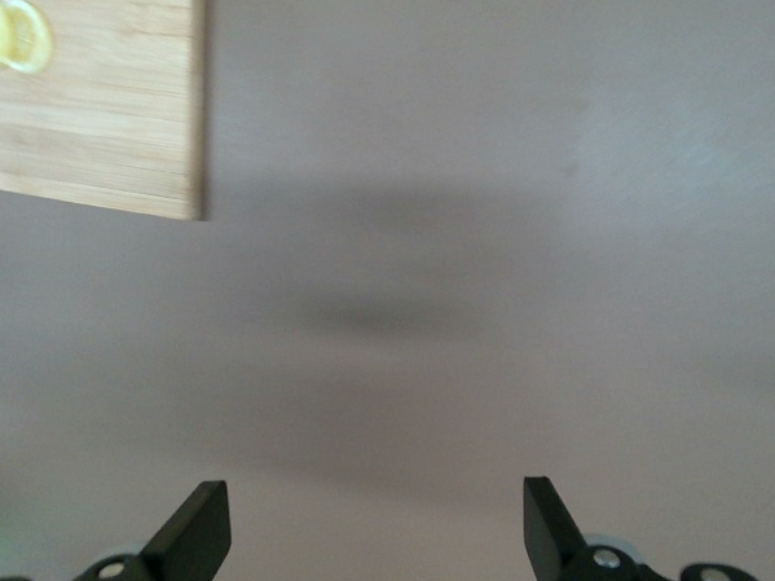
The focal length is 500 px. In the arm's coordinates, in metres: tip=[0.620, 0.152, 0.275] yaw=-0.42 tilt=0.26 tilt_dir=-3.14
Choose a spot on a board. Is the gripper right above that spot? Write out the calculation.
Board: at (102, 130)
Spot straight below the gripper: (473, 303)
Gap right in the image ≈ -0.329 m
Gap up in the image ≈ 0.151 m
Image right, in the arm's axes = (cos(yaw), sin(yaw)) = (cos(-0.42), sin(-0.42)) = (0.913, -0.408)
Image up, in the arm's axes = (-sin(yaw), cos(yaw)) = (0.408, 0.913)
Move = gap right · image right + gap up · image up = -0.329 · (0.913, -0.408) + 0.151 · (0.408, 0.913) = (-0.239, 0.272) m
Goal = tip + move = (0.620, 0.152) + (-0.239, 0.272) = (0.381, 0.424) m
Distance to move = √((-0.239)² + 0.272²) = 0.362 m
Lined up (within 0.02 m)? 0.362 ≥ 0.02, so no
